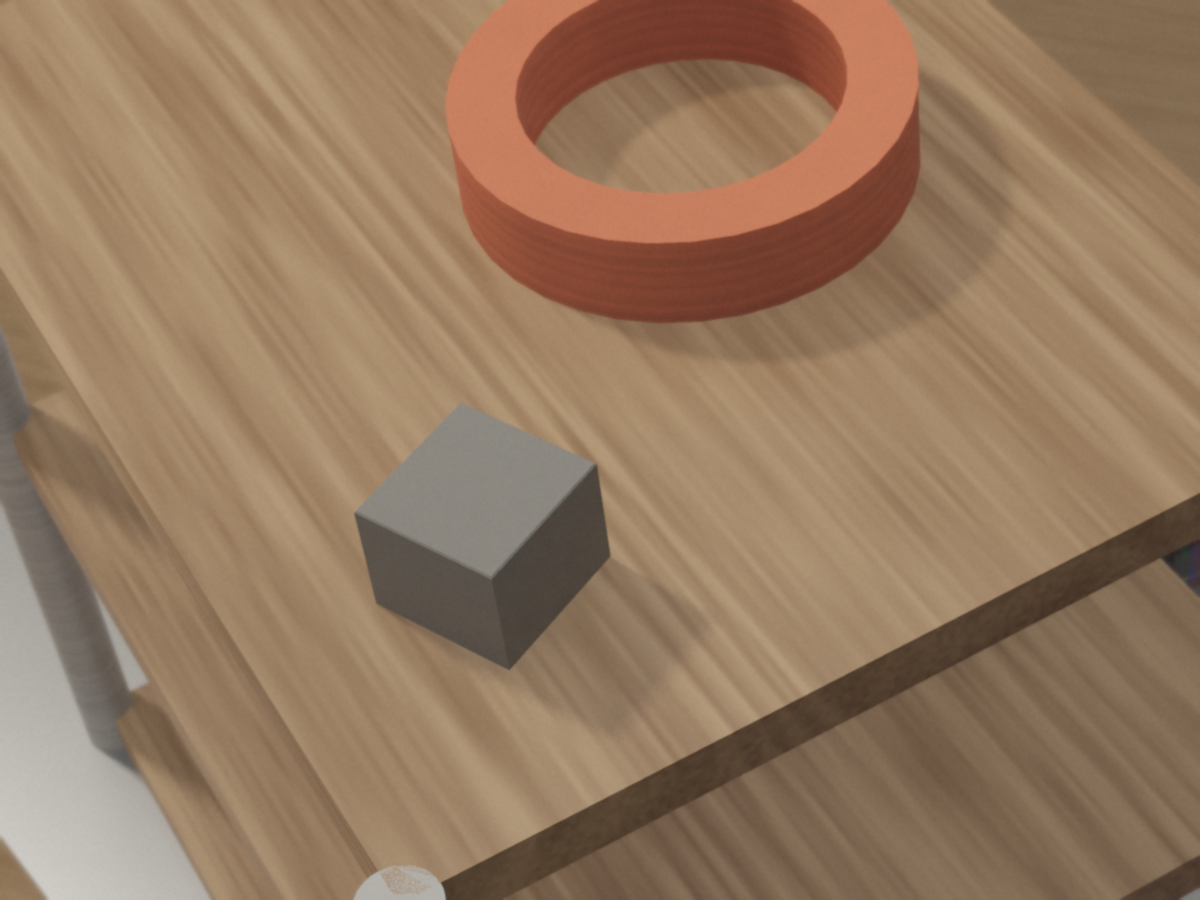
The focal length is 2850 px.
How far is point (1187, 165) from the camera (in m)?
2.423
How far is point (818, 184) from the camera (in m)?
0.620
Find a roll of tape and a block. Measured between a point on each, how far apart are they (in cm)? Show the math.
Roll of tape: pixel (696, 233), depth ≈ 61.3 cm
Block: pixel (484, 534), depth ≈ 55.3 cm
Offset across the image ≈ 7.6 cm
Depth offset = 61.3 - 55.3 = 6.0 cm
Distance = √(offset across the image² + depth offset²) = √(7.6² + 6.0²) = 9.7 cm
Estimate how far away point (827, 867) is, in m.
0.685
